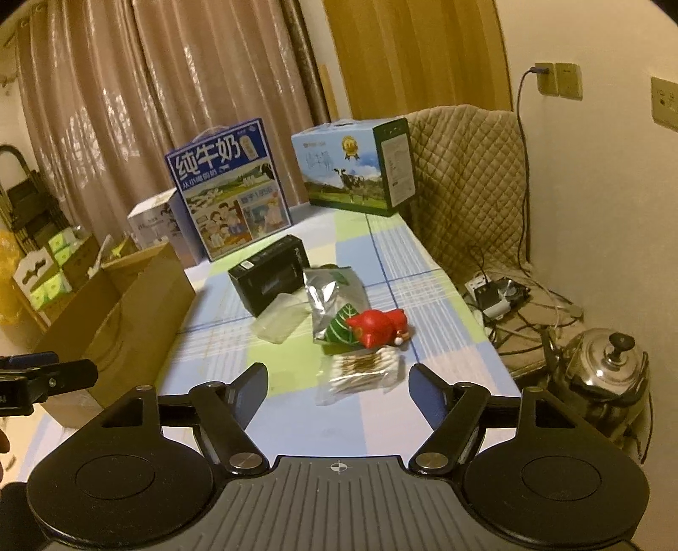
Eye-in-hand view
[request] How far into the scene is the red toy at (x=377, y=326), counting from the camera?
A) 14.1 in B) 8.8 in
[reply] A)
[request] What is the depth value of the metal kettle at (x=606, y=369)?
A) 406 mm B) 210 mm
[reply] A)
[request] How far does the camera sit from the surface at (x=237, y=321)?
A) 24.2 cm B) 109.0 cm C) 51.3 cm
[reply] C)
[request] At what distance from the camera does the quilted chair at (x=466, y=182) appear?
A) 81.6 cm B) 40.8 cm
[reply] A)
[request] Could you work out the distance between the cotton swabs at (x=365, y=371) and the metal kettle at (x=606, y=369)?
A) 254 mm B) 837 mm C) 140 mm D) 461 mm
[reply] D)
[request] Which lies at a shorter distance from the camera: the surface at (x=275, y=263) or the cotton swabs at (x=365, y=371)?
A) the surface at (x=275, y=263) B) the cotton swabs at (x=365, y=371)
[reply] B)
